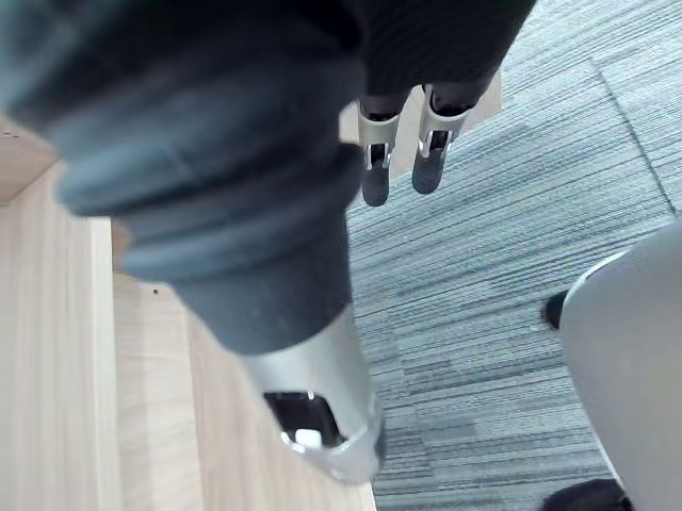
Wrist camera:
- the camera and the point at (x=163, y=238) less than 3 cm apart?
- nope
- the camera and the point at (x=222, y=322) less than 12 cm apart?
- yep
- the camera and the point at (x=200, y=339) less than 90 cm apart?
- yep
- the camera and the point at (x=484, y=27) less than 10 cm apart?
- yep
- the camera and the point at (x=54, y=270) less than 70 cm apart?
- yep
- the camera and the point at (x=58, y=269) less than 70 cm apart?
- yep
